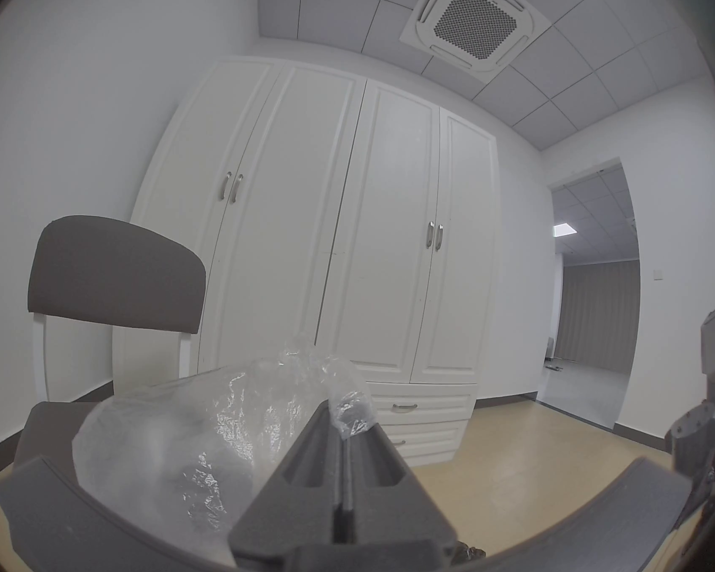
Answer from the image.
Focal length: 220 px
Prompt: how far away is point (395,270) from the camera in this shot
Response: ~816 mm

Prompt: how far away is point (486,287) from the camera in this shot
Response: ~938 mm

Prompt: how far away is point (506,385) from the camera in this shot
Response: ~1698 mm

